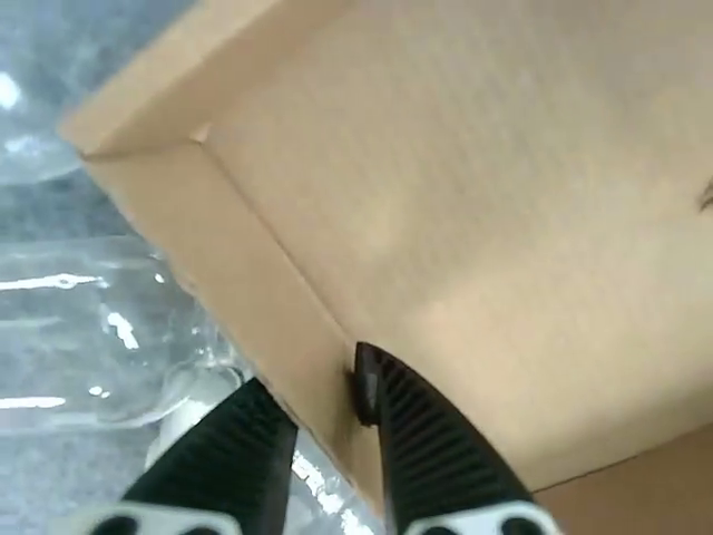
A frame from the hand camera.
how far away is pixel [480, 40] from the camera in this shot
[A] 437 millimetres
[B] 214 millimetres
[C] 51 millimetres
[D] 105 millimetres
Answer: D
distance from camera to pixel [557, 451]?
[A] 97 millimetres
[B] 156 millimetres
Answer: B
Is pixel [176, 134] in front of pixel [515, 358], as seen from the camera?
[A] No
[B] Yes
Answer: B
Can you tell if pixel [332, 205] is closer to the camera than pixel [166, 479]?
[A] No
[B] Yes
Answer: A
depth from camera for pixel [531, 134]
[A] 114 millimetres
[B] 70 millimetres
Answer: A
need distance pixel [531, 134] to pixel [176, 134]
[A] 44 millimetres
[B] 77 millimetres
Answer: B
